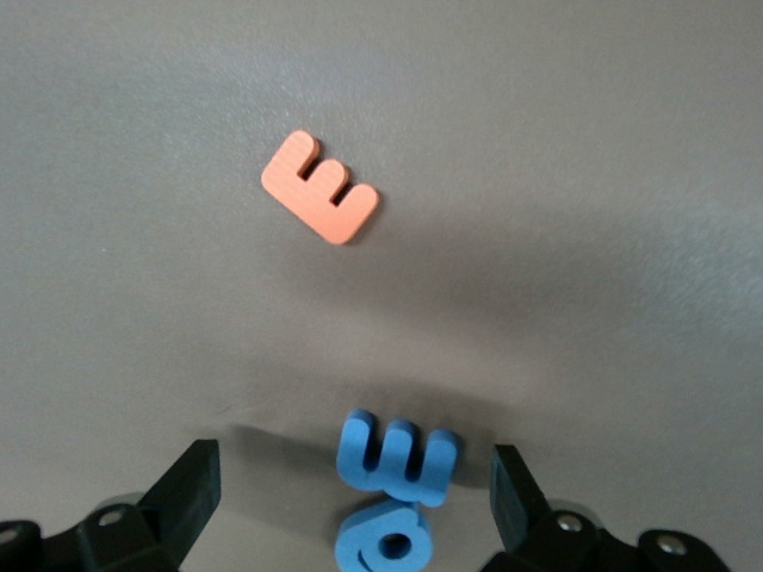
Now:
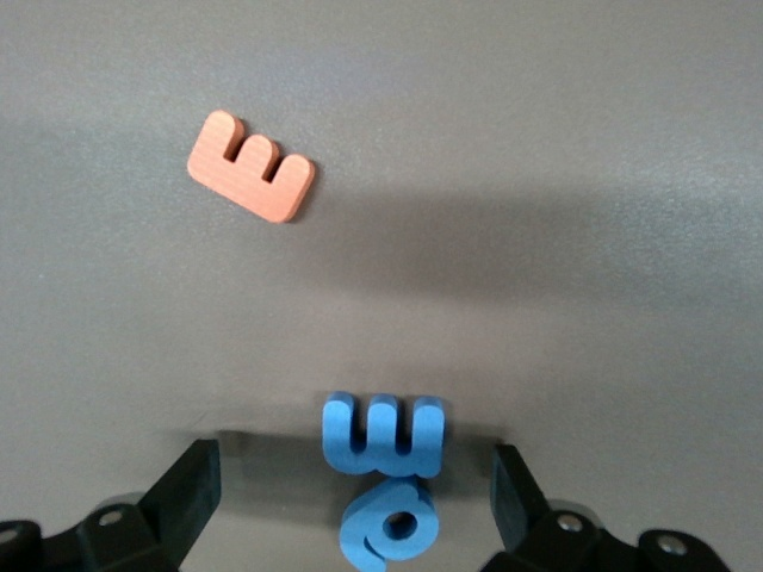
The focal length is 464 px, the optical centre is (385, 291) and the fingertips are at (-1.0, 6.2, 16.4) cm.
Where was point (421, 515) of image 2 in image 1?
[416, 539]
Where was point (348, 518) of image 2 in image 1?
[346, 530]
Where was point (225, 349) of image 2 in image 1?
[261, 351]
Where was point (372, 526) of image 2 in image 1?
[368, 541]
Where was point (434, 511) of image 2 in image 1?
[429, 536]
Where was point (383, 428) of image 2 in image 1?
[396, 453]
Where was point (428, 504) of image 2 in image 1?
[425, 530]
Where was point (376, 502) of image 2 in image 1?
[375, 520]
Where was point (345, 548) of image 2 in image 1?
[338, 557]
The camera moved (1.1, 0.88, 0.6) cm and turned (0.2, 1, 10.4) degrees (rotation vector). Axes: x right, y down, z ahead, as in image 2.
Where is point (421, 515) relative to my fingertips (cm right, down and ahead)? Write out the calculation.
Same point in image 1: (416, 539)
Lens distortion: small
Without the rotation = (416, 539) rotated by (-0.2, -1, -10.4) degrees = (452, 532)
Parallax in x = 452 − 421 = 31 px
Pixels from centre = 452 − 385 = 67 px
Depth = (focal length × move right − pixels from centre × move ahead) / parallax = (464 × 1.1 − 67 × 0.6) / 31 = (510.4 − 40.2) / 31 = 470.2 / 31 = 15.2 cm
Right of the camera = (x − centre x) × depth / focal length = (421 − 385) × 15.2 / 464 = 1.2 cm
Down from the camera = (y − centre y) × depth / focal length = (515 − 291) × 15.2 / 464 = 7.3 cm
From the fingertips = (right, down, depth) − fingertips = (1.2, 7.3, 15.2) − (-1.0, 6.2, 16.4) = (2.2, 1.1, -1.2) cm
Between the fingers? maybe
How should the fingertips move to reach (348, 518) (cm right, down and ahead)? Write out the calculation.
Same point in image 1: (346, 530)
Lens distortion: small
Without the rotation = (346, 530) rotated by (-0.2, -1, -10.4) degrees = (382, 536)
Parallax in x = 382 − 348 = 34 px
Pixels from centre = 382 − 385 = -3 px
Depth = (focal length × move right − pixels from centre × move ahead) / parallax = (464 × 1.1 − (-3) × 0.6) / 34 = (510.4 − (-1.8)) / 34 = 512.2 / 34 = 15.1 cm
Right of the camera = (x − centre x) × depth / focal length = (348 − 385) × 15.1 / 464 = -1.2 cm
Down from the camera = (y − centre y) × depth / focal length = (518 − 291) × 15.1 / 464 = 7.4 cm
From the fingertips = (right, down, depth) − fingertips = (-1.2, 7.4, 15.1) − (-1.0, 6.2, 16.4) = (-0.2, 1.2, -1.3) cm
Between the fingers? maybe
